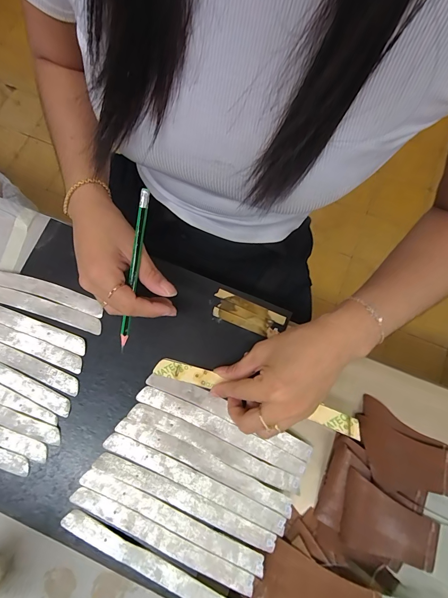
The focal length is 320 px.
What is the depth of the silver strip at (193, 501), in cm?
30.9
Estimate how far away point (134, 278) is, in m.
0.28
